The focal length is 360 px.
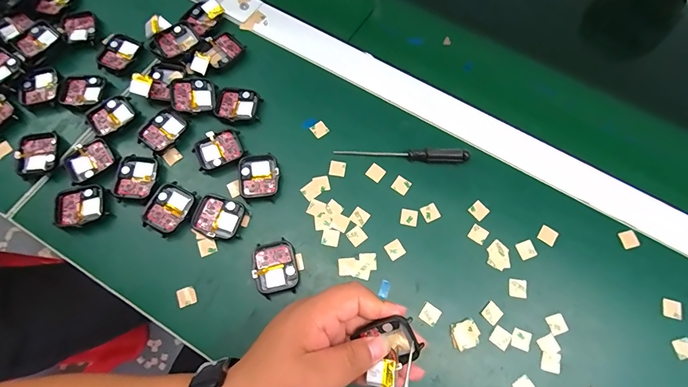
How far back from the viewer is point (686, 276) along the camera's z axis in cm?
33.3

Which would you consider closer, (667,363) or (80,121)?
(667,363)

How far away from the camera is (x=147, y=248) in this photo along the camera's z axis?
0.336 metres

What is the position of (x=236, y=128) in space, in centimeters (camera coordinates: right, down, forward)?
(-11.0, -6.7, 37.3)

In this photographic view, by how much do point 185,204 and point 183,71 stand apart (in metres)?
0.151

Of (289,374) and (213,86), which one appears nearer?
(289,374)

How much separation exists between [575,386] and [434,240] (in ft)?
0.537

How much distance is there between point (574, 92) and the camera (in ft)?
1.830

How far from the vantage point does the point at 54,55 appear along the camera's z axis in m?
0.388

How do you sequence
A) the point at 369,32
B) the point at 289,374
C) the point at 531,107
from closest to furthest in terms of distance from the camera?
the point at 289,374 < the point at 369,32 < the point at 531,107

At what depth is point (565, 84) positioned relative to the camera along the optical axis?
0.556m

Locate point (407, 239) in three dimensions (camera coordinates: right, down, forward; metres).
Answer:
(0.060, 0.043, 0.341)

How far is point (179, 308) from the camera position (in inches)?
12.47

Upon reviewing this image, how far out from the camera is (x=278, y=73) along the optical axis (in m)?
0.392

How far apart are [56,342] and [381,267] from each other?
1.712 feet

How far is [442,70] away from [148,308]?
1.616 ft

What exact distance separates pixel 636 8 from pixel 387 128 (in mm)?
962

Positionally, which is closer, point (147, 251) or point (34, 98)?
point (147, 251)

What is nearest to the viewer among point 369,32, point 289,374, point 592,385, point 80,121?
point 289,374

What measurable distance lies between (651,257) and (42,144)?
59.0cm

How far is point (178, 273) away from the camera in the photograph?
32.7 centimetres

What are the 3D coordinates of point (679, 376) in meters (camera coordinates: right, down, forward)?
(0.284, 0.155, 0.307)

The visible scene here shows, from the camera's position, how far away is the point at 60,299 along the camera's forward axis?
1.714 ft
